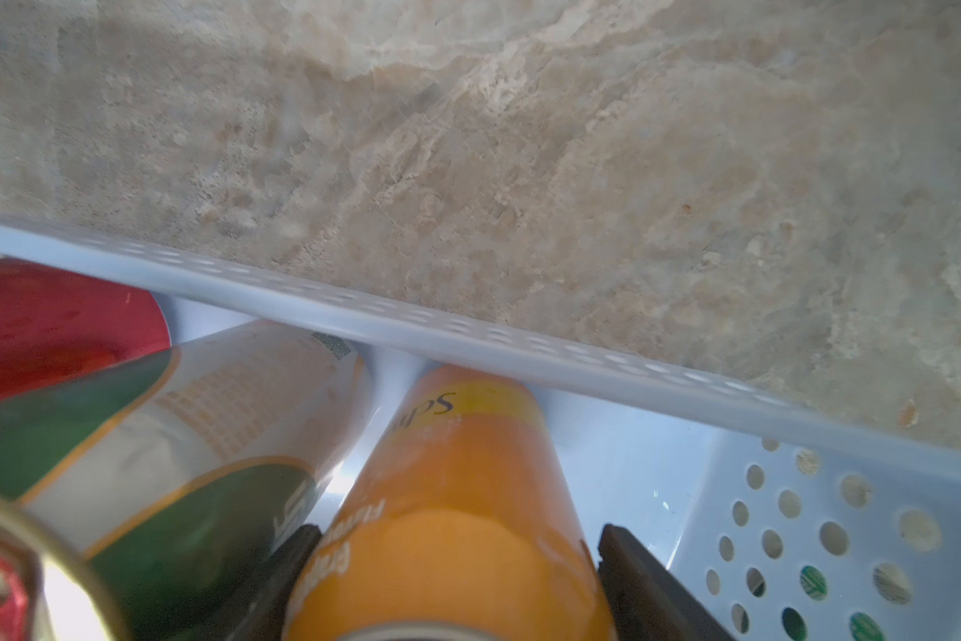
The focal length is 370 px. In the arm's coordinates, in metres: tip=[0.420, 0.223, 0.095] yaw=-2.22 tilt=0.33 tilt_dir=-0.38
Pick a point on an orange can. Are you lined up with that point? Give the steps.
Orange can: pixel (452, 553)
Spot straight below the gripper: (477, 425)
Gap right in the picture ~ 0.001 m
Gap up in the picture ~ 0.021 m, ignoring height (the point only appears below the landing spot because of the viewpoint)
Picture right, in the arm's axes = (cos(yaw), sin(yaw)) = (cos(-2.22), sin(-2.22)) = (-0.605, -0.797)
Picture up, in the arm's axes = (-sin(yaw), cos(yaw)) = (0.797, -0.605)
Move = gap right * picture right + gap up * picture up = 0.001 * (-0.605, -0.797) + 0.021 * (0.797, -0.605) = (0.016, -0.014) m
Goal = tip + move = (0.420, 0.223) + (0.016, -0.014) = (0.436, 0.209) m
Length of the move = sqrt(0.016**2 + (-0.014)**2) = 0.021 m
Lined up (within 0.02 m)? 0.021 >= 0.02, so no
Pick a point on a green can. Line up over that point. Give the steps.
Green can: pixel (175, 457)
Spot straight below the gripper: (477, 425)
Gap right in the picture ~ -0.054 m
Gap up in the picture ~ 0.031 m, ignoring height (the point only appears below the landing spot because of the viewpoint)
Picture right, in the arm's axes = (cos(yaw), sin(yaw)) = (cos(-2.22), sin(-2.22)) = (-0.605, -0.797)
Picture up, in the arm's axes = (-sin(yaw), cos(yaw)) = (0.797, -0.605)
Move = gap right * picture right + gap up * picture up = -0.054 * (-0.605, -0.797) + 0.031 * (0.797, -0.605) = (0.057, 0.024) m
Goal = tip + move = (0.420, 0.223) + (0.057, 0.024) = (0.477, 0.247) m
Length of the move = sqrt(0.057**2 + 0.024**2) = 0.062 m
Lined up to begin with (within 0.02 m)? 0.062 >= 0.02, so no
